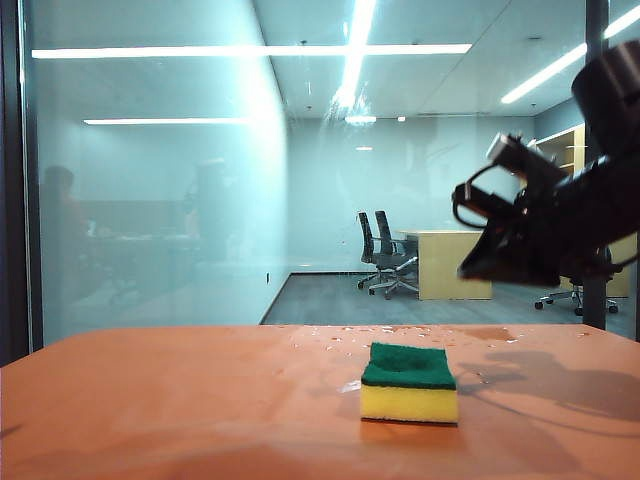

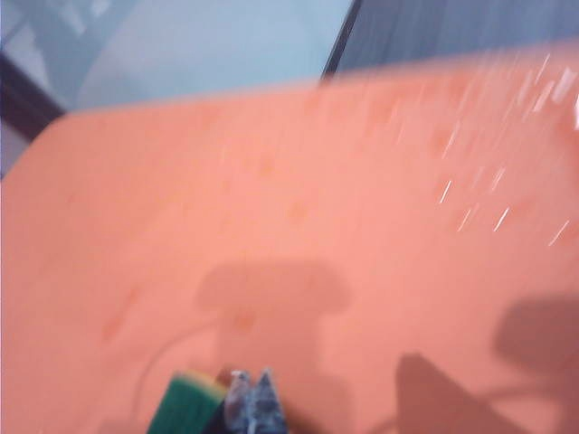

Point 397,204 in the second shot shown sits 24 cm from the camera.
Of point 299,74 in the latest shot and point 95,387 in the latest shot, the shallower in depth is point 95,387 in the latest shot.
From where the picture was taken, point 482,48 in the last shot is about 129 cm away.
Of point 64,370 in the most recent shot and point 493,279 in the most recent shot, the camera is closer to point 493,279 in the most recent shot.
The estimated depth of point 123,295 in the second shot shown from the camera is 29 cm.
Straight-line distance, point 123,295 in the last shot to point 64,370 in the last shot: 6 cm.
